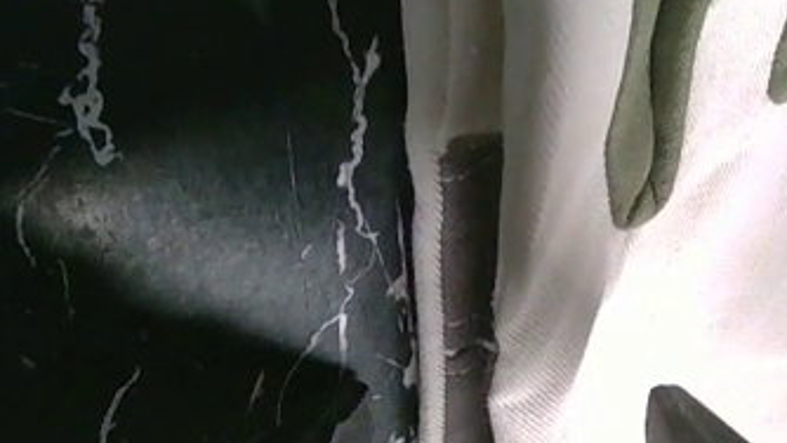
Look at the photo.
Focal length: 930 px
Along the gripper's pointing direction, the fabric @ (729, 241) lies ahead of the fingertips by 1.4 inches.
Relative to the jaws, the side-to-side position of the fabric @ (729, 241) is 1.6 inches to the right.
